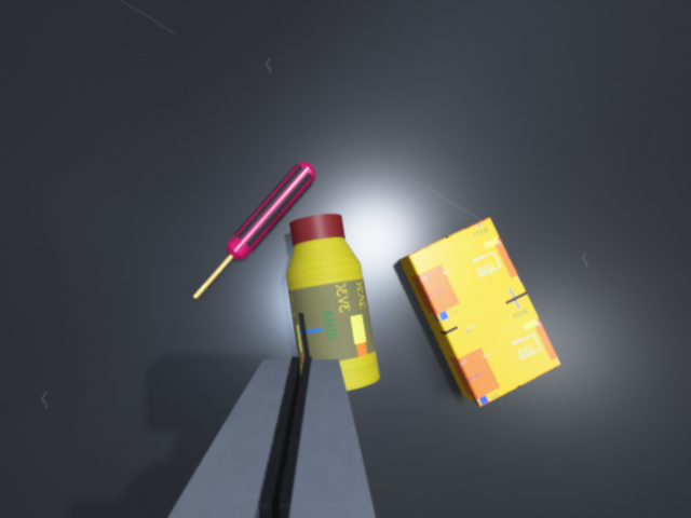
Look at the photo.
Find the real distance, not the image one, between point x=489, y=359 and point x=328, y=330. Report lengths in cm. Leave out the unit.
9.3

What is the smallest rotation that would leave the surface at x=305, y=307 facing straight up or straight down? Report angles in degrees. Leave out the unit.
40

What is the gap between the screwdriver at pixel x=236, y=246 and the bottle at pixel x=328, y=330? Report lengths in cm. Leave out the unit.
1.1

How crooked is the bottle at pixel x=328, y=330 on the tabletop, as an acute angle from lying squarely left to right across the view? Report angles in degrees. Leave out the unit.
81

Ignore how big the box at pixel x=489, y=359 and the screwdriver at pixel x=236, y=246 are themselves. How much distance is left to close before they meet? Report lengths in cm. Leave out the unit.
7.0

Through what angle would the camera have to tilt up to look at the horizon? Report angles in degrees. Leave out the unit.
83

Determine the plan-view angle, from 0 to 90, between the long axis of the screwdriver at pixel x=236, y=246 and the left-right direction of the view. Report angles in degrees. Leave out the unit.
50

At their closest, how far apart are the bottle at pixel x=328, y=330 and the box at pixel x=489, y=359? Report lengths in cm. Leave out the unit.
2.6

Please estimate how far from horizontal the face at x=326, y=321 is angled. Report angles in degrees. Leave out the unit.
10

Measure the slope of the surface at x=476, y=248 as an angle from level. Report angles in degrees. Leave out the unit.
0

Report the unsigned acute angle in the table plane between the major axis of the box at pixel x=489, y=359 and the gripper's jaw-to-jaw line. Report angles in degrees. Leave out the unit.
65

